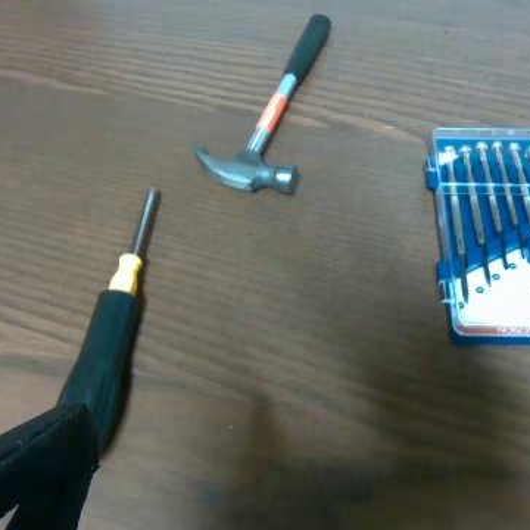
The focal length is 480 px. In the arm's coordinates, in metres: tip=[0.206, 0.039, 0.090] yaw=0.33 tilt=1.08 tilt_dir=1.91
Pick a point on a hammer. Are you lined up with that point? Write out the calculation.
Hammer: pixel (243, 174)
Where the gripper would land if lowered straight down: (330, 515)
Gap right in the picture ≈ -0.050 m
Gap up in the picture ≈ 0.169 m
Picture right, in the arm's axes = (cos(yaw), sin(yaw)) = (cos(0.33), sin(0.33)) = (0.946, 0.324)
Picture up, in the arm's axes = (-sin(yaw), cos(yaw)) = (-0.324, 0.946)
Move = gap right × picture right + gap up × picture up = -0.050 × (0.946, 0.324) + 0.169 × (-0.324, 0.946) = (-0.102, 0.144) m
New position = tip + move = (0.206, 0.039) + (-0.102, 0.144) = (0.104, 0.183) m
Distance to move = √((-0.102)² + 0.144²) = 0.176 m
Lined up (within 0.02 m)? 0.176 ≥ 0.02, so no
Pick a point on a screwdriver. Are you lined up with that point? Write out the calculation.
Screwdriver: pixel (93, 389)
Where the gripper would land if lowered straight down: (330, 515)
Gap right in the picture ≈ -0.096 m
Gap up in the picture ≈ 0.043 m
Picture right, in the arm's axes = (cos(yaw), sin(yaw)) = (cos(0.33), sin(0.33)) = (0.946, 0.324)
Picture up, in the arm's axes = (-sin(yaw), cos(yaw)) = (-0.324, 0.946)
Move = gap right × picture right + gap up × picture up = -0.096 × (0.946, 0.324) + 0.043 × (-0.324, 0.946) = (-0.105, 0.010) m
New position = tip + move = (0.206, 0.039) + (-0.105, 0.010) = (0.101, 0.049) m
Distance to move = √((-0.105)² + 0.010²) = 0.105 m
Lined up (within 0.02 m)? 0.105 ≥ 0.02, so no
